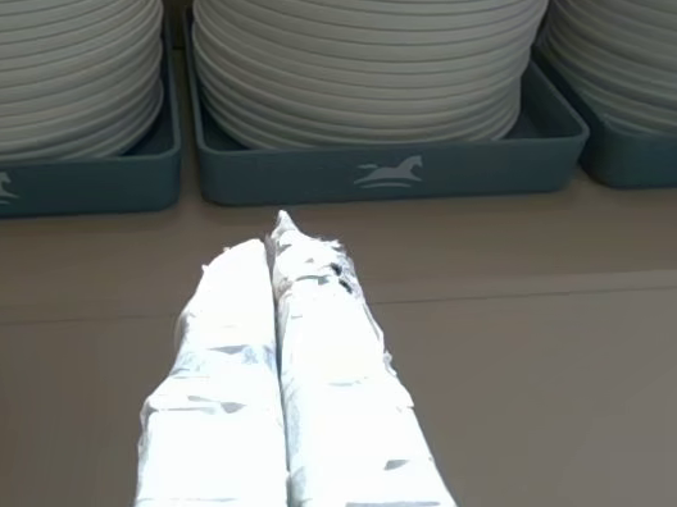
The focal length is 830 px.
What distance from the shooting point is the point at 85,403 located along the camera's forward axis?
498 mm

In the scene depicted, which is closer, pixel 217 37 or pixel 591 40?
pixel 217 37

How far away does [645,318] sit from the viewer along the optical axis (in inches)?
21.41

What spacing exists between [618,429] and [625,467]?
0.052 metres

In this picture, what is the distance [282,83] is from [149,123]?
0.349 feet

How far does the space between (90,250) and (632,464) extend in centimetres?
42.8

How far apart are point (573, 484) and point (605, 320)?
171 millimetres

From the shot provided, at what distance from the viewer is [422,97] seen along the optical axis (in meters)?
0.526

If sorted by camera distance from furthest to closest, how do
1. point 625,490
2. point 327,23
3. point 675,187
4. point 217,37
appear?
point 625,490, point 675,187, point 217,37, point 327,23

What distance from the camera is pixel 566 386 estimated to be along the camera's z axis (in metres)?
0.572

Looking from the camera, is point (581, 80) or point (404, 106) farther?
point (581, 80)

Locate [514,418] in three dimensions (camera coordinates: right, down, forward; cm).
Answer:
(11.7, 11.3, 58.2)

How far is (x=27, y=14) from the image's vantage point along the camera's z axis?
1.487 ft

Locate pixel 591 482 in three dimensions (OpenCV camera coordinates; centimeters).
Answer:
(18.7, 17.3, 64.7)

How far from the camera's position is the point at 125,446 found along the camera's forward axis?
532 mm

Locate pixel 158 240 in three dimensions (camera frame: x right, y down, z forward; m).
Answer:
(-0.113, -0.009, 0.504)

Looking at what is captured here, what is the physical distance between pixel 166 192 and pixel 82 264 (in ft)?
0.240

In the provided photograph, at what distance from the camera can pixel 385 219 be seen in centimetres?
53.9

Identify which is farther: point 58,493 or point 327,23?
point 58,493

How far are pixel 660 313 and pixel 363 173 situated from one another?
20.2 cm

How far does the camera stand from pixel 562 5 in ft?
1.982

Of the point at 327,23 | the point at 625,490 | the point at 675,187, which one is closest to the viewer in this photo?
the point at 327,23

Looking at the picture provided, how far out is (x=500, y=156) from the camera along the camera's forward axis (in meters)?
0.546
